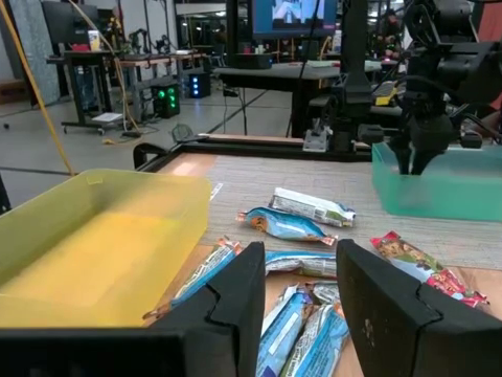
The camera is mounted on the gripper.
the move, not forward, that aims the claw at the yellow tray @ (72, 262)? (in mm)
238 millimeters left and 156 millimeters down to line up with the yellow tray @ (72, 262).
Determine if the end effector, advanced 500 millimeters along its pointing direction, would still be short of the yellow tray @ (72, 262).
Nope
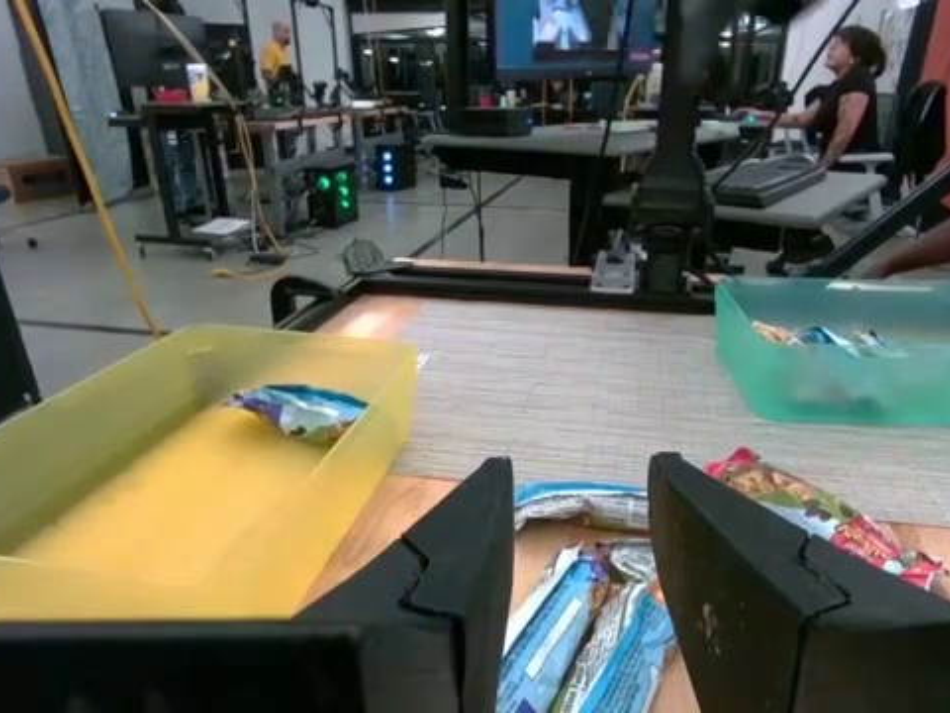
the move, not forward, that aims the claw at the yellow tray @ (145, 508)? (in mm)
238 millimeters left and 160 millimeters down to line up with the yellow tray @ (145, 508).
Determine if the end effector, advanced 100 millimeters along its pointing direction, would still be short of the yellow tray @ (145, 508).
Yep
